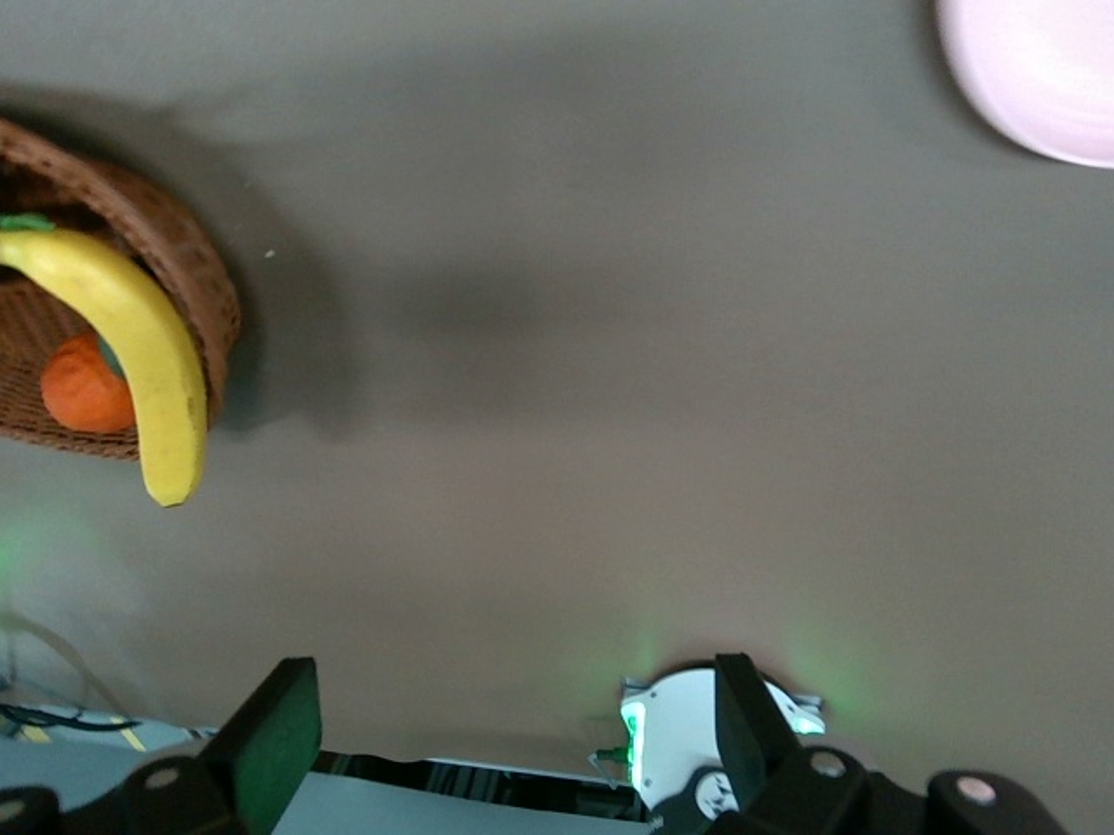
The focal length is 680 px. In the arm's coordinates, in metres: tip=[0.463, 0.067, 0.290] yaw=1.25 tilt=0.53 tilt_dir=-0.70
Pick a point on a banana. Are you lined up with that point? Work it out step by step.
Banana: at (72, 265)
Going straight down, the gripper lands at: (642, 245)
Error right in the picture ≈ -0.295 m
Error up in the picture ≈ 0.009 m (measured parallel to the ground, though from here the point appears below the landing spot)
Picture right, in the arm's axes = (cos(yaw), sin(yaw)) = (cos(1.25), sin(1.25)) = (0.315, 0.949)
Picture up, in the arm's axes = (-sin(yaw), cos(yaw)) = (-0.949, 0.315)
Move = error right * picture right + error up * picture up = -0.295 * (0.315, 0.949) + 0.009 * (-0.949, 0.315) = (-0.101, -0.277) m
New position = tip + move = (0.463, 0.067) + (-0.101, -0.277) = (0.362, -0.210) m
Distance to move = sqrt((-0.101)^2 + (-0.277)^2) = 0.295 m
Lined up (within 0.02 m)? 0.295 >= 0.02, so no
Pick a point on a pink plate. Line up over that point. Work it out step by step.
Pink plate: at (1031, 61)
Going straight down, the gripper lands at: (642, 245)
Error right in the picture ≈ 0.172 m
Error up in the picture ≈ 0.101 m
Picture right, in the arm's axes = (cos(yaw), sin(yaw)) = (cos(1.25), sin(1.25)) = (0.315, 0.949)
Picture up, in the arm's axes = (-sin(yaw), cos(yaw)) = (-0.949, 0.315)
Move = error right * picture right + error up * picture up = 0.172 * (0.315, 0.949) + 0.101 * (-0.949, 0.315) = (-0.042, 0.195) m
New position = tip + move = (0.463, 0.067) + (-0.042, 0.195) = (0.421, 0.262) m
Distance to move = sqrt((-0.042)^2 + 0.195^2) = 0.199 m
Lined up before moving (within 0.02 m)? 0.199 >= 0.02, so no
